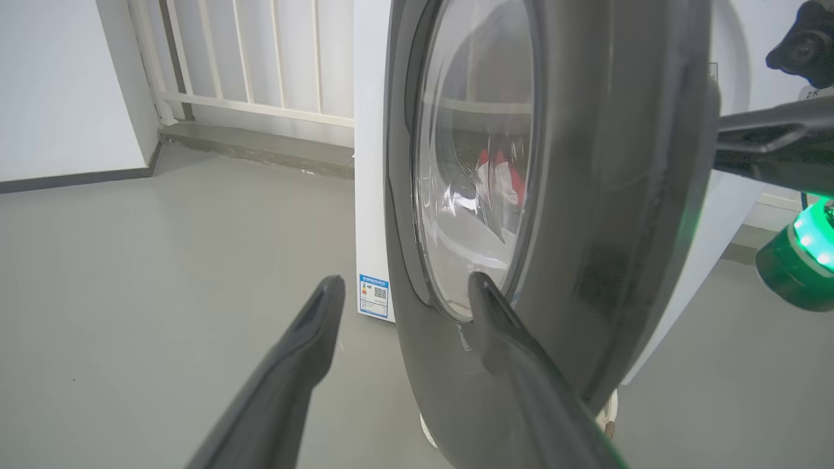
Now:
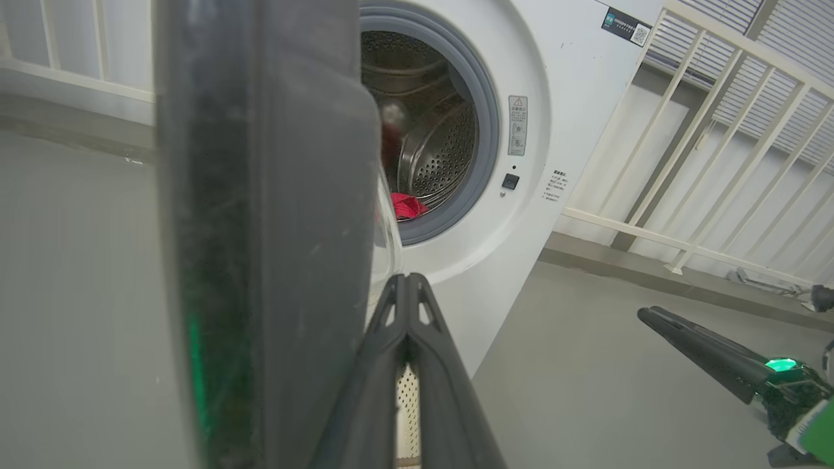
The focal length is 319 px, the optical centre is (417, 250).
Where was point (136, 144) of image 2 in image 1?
[309, 157]
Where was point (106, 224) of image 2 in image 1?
[296, 222]
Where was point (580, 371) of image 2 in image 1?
[765, 386]
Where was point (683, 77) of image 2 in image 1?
out of view
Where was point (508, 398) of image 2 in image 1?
[673, 405]
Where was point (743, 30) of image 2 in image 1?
out of view
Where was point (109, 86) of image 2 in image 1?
[288, 113]
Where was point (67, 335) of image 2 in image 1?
[281, 306]
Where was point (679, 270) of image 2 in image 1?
out of view
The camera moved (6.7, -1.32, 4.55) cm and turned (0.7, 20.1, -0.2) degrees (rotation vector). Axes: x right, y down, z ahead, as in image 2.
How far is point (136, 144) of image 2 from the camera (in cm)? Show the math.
In image 1: (309, 157)
Lens distortion: too large to triangulate
Estimated depth ≈ 95.3 cm
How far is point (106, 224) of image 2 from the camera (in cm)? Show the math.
In image 1: (296, 222)
Lens distortion: too large to triangulate
Estimated depth ≈ 72.0 cm
